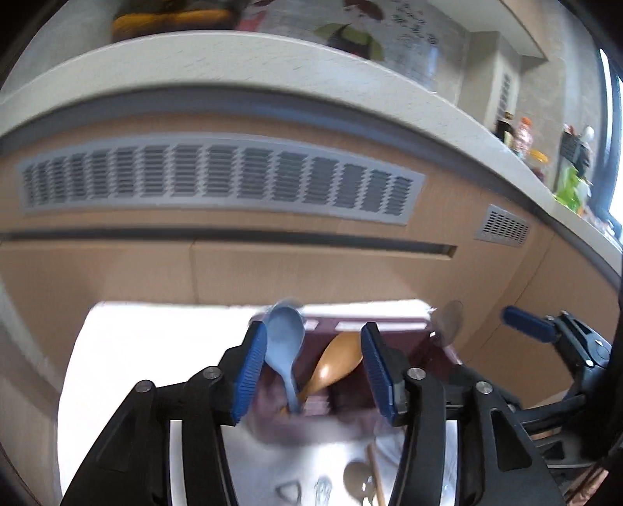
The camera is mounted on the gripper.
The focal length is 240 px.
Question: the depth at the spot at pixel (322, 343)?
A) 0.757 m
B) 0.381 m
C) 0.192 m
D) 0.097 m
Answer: C

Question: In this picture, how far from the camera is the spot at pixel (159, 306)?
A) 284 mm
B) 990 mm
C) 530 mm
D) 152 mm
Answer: A

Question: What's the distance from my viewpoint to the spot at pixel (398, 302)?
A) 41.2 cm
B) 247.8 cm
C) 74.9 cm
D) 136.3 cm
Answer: A

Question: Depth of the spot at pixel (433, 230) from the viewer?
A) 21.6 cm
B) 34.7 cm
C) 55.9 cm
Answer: B

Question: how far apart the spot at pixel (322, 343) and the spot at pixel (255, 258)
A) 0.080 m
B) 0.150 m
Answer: B

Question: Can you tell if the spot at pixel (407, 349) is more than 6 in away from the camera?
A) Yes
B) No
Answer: A

